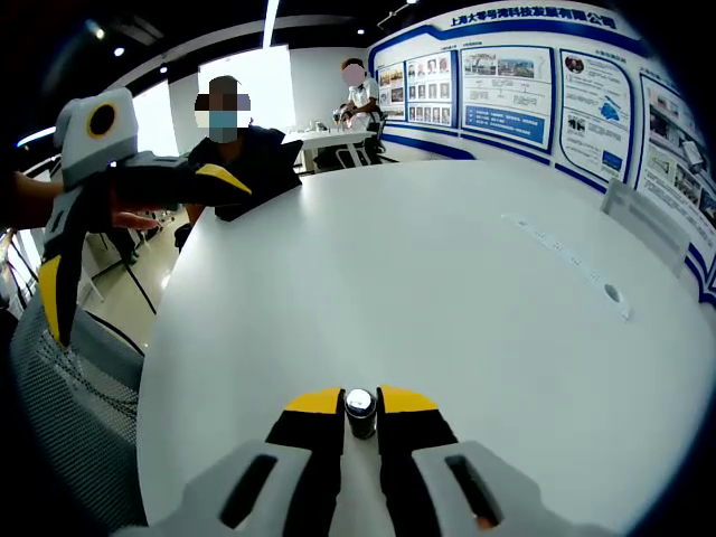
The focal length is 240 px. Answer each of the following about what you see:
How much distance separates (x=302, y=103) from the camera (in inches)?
129.85

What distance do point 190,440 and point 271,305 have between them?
0.157 m

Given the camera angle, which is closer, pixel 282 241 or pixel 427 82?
pixel 282 241

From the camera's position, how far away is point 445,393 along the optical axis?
0.150 meters

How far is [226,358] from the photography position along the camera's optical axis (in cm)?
17.8

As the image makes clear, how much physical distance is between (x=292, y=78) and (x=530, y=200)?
446.8cm

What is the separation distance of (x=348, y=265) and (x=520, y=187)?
600mm

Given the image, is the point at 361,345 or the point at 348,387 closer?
the point at 348,387

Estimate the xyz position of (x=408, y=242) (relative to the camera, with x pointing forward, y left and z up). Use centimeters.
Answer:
(31.0, -6.2, 4.6)

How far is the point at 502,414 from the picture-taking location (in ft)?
0.419

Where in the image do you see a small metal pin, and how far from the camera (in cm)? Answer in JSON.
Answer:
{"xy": [358, 411], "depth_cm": 9.1}

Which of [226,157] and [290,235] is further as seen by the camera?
[226,157]

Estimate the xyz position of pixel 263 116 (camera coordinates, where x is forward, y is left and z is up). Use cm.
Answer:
(318.0, 173.0, 280.5)

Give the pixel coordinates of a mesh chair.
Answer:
(56, 392)

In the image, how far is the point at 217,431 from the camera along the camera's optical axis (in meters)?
0.124

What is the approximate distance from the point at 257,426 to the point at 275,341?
7.9 centimetres

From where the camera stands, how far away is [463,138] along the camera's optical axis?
2218 mm

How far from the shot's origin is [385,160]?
154.74 inches

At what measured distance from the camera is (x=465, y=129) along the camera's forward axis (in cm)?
212.3
